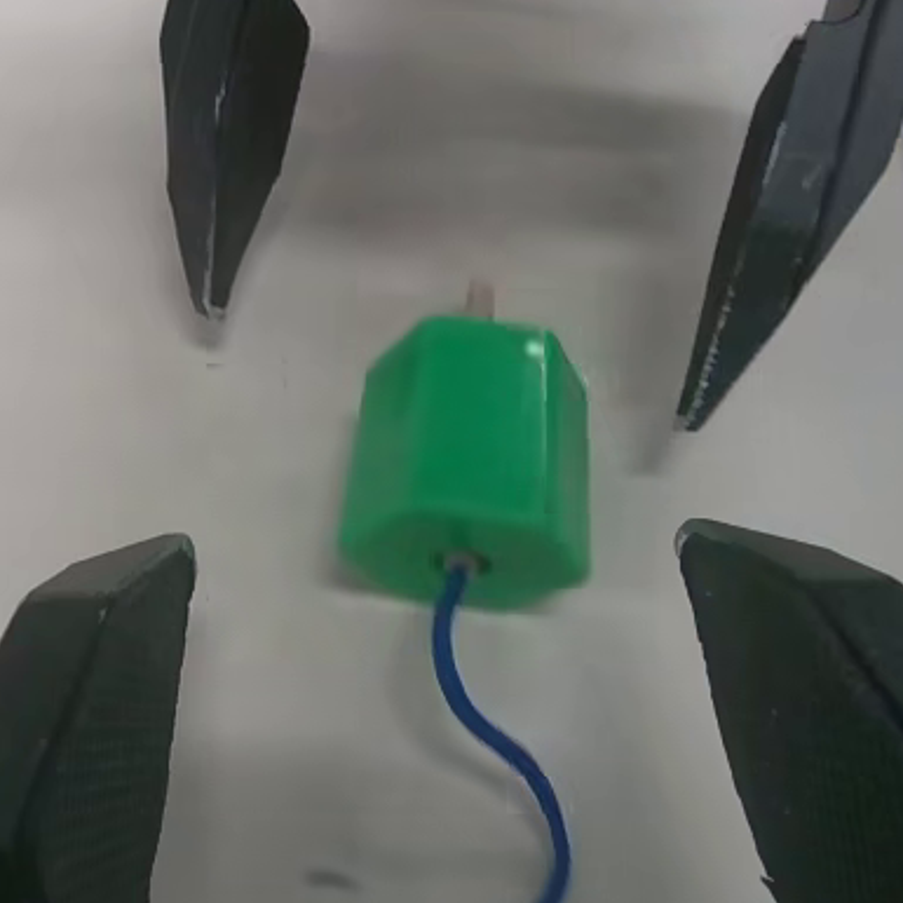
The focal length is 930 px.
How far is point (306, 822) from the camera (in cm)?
11.3
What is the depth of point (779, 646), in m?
0.077
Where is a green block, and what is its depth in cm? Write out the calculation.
Pixel: (474, 446)
Edges: (350, 462), (587, 462)
Size in the image = 587 - 350 = 237 px
Actual size ~ 3.1 cm
Depth = focal length * actual size / size in the image = 930 * 3.1 / 237 = 12.2 cm
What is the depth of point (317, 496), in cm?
13.6
